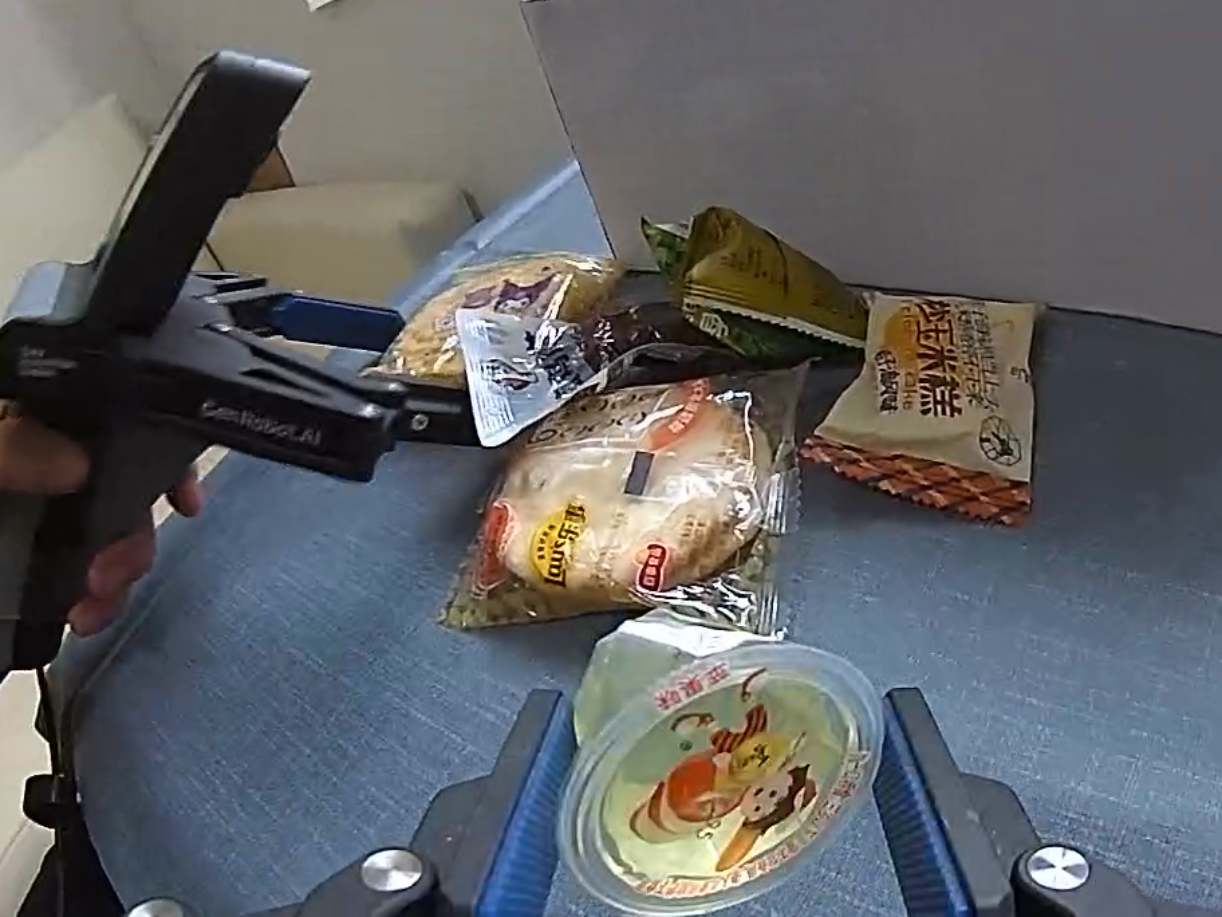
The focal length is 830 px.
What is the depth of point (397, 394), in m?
0.223
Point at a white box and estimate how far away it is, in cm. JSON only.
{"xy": [950, 90], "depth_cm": 20.8}
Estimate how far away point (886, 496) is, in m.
0.212
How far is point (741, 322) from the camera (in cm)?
23.1
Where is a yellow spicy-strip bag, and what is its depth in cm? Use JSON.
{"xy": [935, 424], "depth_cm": 20.6}
